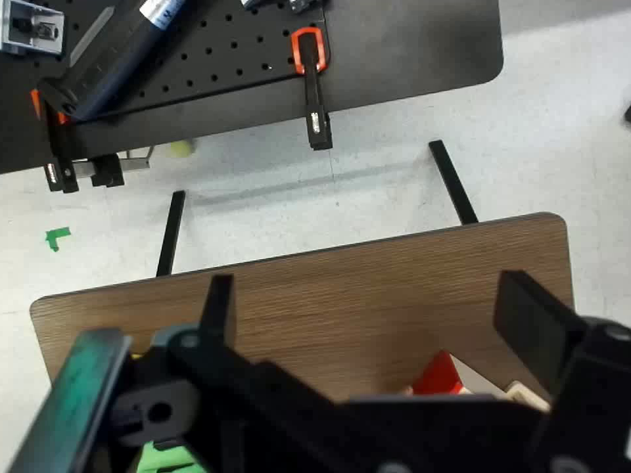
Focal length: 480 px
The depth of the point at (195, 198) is 51 in.
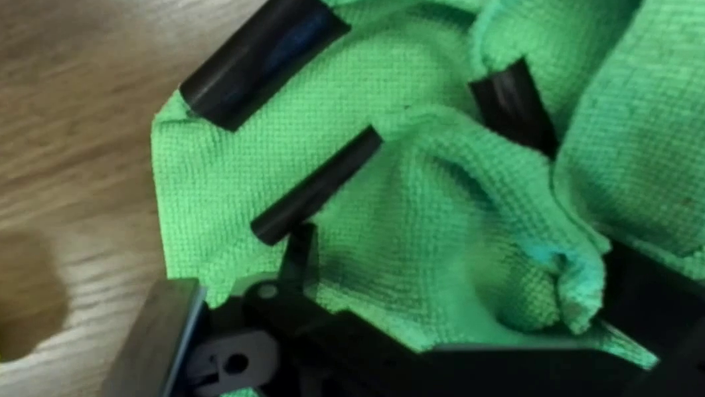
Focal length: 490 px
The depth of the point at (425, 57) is 6 in.
